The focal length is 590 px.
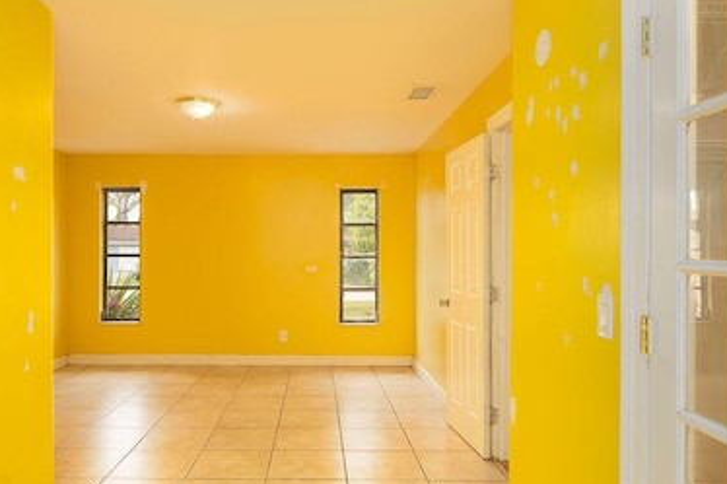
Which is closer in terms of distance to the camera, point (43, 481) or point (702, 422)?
point (702, 422)

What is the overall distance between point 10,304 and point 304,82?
2.57 metres

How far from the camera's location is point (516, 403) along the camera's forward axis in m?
2.66

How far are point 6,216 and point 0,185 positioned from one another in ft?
0.45

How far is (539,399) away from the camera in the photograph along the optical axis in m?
2.40

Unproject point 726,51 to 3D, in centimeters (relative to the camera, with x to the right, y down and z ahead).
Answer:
(79, -42, 144)

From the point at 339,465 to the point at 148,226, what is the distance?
454 cm

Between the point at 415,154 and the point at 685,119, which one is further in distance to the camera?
the point at 415,154

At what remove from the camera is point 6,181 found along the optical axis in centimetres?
245

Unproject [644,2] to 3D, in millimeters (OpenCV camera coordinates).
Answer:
(752, -643, 1757)

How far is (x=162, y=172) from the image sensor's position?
722cm

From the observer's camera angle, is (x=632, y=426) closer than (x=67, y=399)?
Yes

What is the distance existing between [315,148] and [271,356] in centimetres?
262

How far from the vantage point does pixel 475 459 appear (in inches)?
158

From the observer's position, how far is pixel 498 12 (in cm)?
316

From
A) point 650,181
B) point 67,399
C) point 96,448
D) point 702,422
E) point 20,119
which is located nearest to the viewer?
point 702,422

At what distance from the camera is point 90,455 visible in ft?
12.5

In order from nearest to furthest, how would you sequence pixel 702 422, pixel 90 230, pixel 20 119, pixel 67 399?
pixel 702 422
pixel 20 119
pixel 67 399
pixel 90 230

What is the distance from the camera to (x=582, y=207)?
2.09 m

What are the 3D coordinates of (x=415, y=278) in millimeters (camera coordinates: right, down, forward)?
(610, 478, 7473)

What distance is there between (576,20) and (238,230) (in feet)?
18.6

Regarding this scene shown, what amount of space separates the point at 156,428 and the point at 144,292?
2993 mm

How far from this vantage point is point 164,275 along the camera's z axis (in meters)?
7.18
